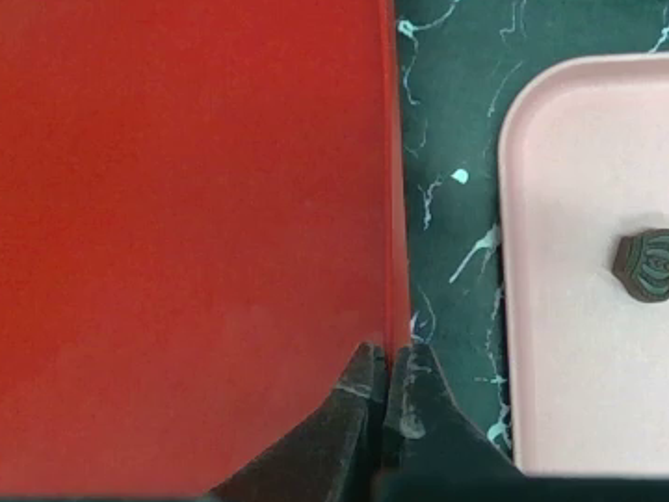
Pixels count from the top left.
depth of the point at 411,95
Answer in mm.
298 mm
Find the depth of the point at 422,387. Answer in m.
0.114 m
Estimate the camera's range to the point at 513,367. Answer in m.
0.278 m
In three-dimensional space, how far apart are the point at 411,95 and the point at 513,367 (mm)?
106 mm
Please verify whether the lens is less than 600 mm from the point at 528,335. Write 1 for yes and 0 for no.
1
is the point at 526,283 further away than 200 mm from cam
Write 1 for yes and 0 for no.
1
